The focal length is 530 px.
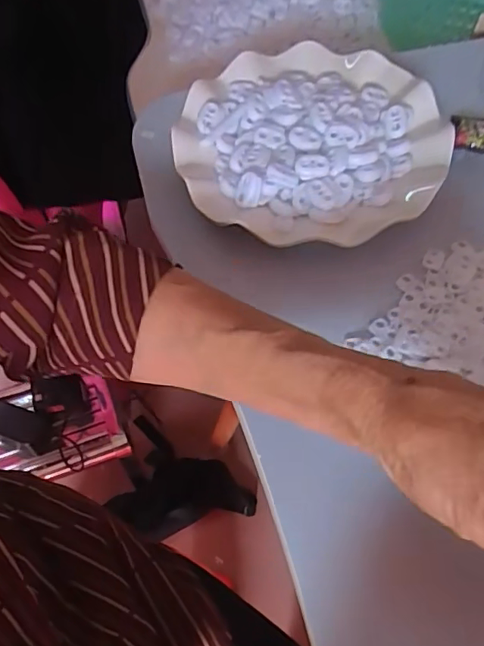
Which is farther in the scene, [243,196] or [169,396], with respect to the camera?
[169,396]

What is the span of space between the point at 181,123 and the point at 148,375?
0.659 feet

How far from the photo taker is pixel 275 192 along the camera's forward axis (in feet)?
1.189

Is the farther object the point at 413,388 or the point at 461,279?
the point at 461,279

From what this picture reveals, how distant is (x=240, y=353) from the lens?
0.770ft

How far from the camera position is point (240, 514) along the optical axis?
37.31 inches

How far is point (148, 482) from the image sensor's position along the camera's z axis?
3.154ft

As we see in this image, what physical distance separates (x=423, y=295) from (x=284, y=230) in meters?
0.095

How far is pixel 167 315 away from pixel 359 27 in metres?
0.479

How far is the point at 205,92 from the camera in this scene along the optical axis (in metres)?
0.406

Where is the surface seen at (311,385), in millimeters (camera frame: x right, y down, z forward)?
(28, 27, 213)

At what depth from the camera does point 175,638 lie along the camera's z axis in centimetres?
35.3

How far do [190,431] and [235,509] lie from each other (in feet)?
0.570

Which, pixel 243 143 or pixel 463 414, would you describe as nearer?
pixel 463 414

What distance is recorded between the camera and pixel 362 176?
0.361 metres

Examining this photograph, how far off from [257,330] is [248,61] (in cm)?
26.5

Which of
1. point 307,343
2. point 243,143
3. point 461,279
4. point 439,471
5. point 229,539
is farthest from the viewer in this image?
point 229,539

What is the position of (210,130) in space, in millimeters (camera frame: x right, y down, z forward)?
(-22, -127, 400)

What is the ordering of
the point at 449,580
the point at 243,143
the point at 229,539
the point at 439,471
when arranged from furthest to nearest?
the point at 229,539
the point at 243,143
the point at 449,580
the point at 439,471

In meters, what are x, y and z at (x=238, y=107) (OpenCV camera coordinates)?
(-0.003, -0.144, 0.406)

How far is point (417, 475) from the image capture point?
17.8 centimetres

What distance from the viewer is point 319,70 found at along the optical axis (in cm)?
42.5

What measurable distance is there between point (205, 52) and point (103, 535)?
0.511 metres
